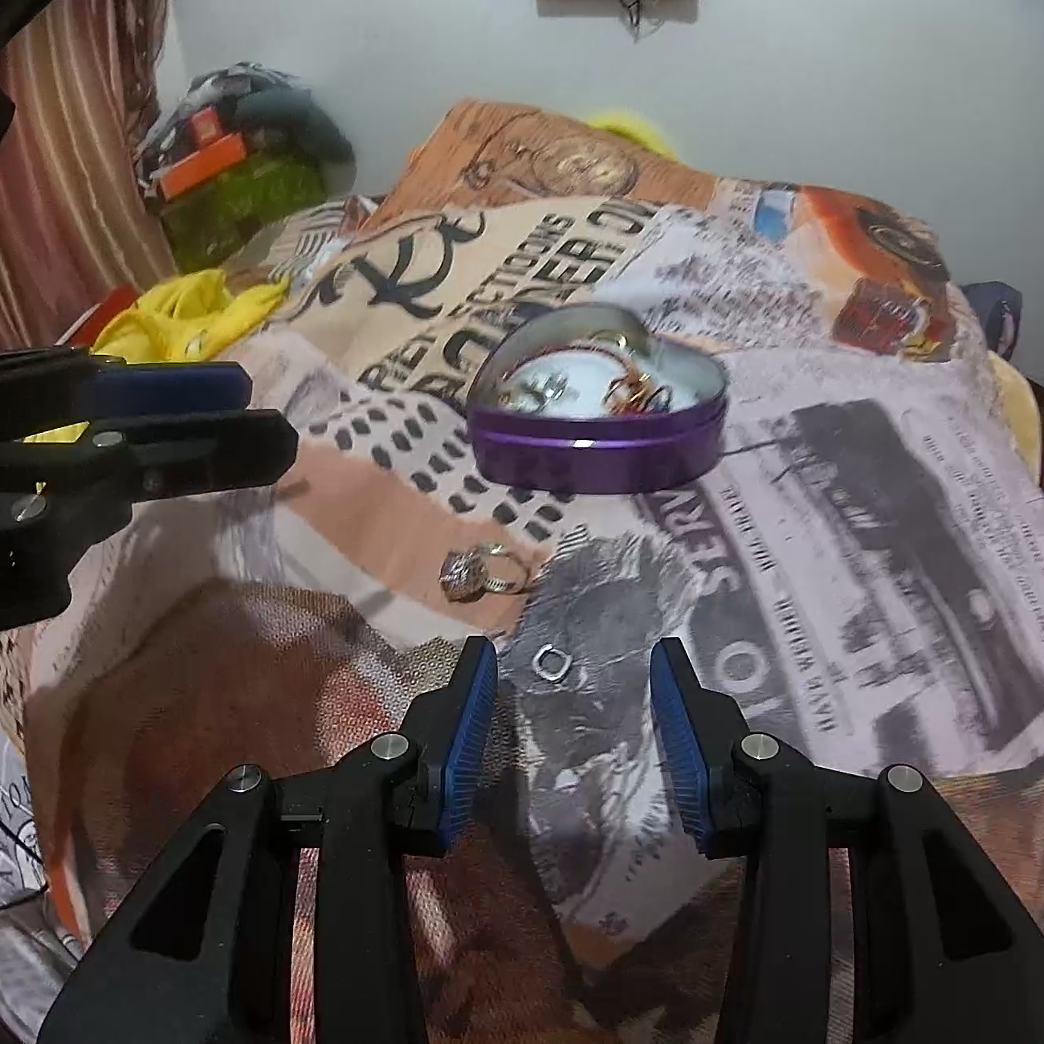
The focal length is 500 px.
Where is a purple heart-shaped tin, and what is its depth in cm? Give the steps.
Pixel: (600, 462)
Edge pixels: (466, 398), (728, 398)
Size in the image = 728 − 466 = 262 px
True size ≈ 9.8 cm
Depth = focal length × true size ÷ size in the image = 500 × 9.8 ÷ 262 = 18.7 cm
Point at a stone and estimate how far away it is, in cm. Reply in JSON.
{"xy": [476, 575], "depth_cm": 16.1}
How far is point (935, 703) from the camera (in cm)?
11.6
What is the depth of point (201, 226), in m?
1.029
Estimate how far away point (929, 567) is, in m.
0.150
